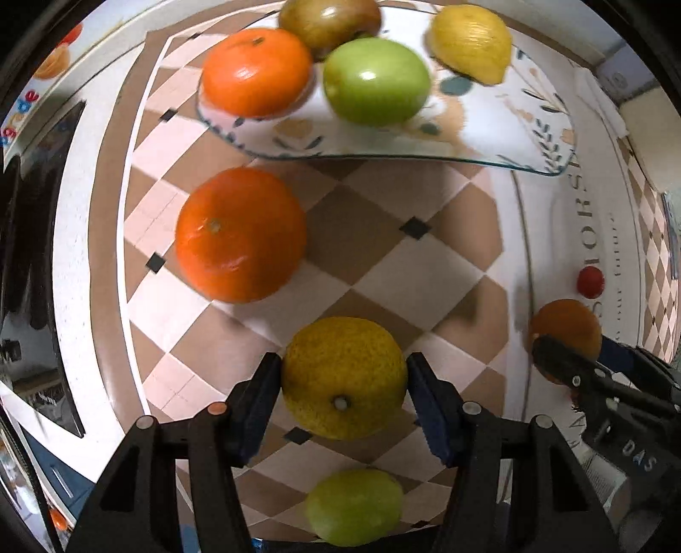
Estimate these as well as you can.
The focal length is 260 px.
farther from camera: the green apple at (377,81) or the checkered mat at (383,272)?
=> checkered mat
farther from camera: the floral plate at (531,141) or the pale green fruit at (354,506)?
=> floral plate
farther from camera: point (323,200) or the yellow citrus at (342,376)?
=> point (323,200)
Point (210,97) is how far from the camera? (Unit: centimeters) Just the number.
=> 10
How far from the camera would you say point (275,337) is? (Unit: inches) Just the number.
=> 6
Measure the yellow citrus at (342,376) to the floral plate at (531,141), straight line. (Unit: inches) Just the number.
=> 8
